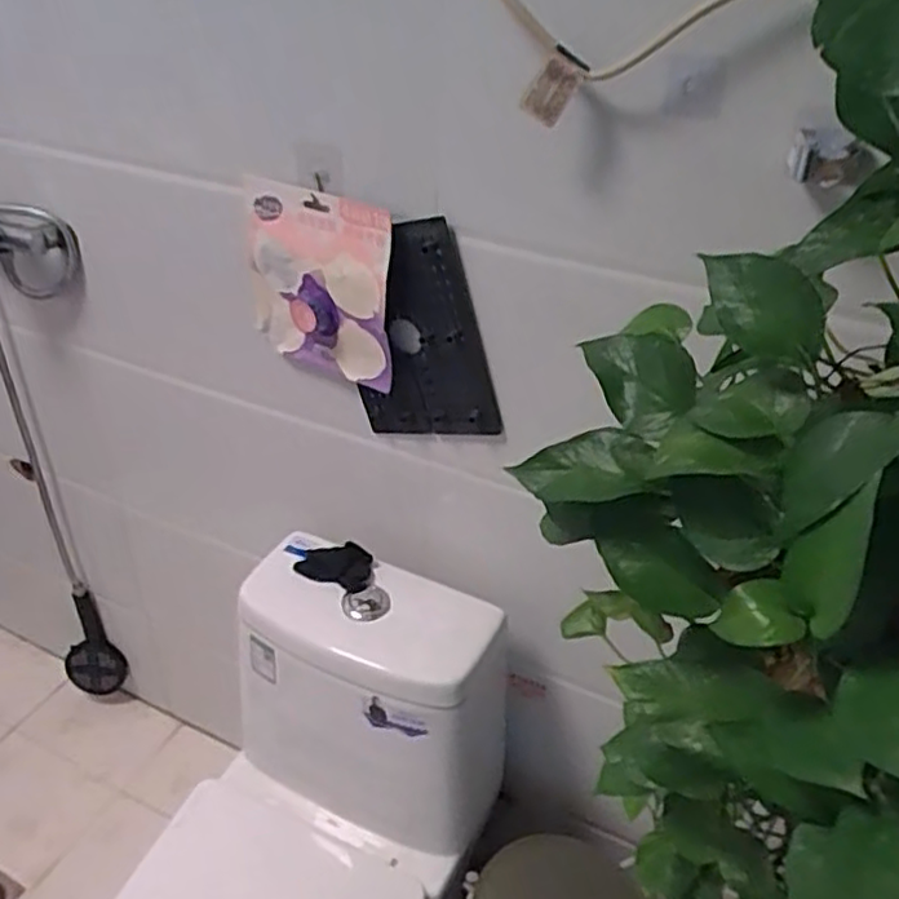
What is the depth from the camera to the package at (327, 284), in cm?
94.6
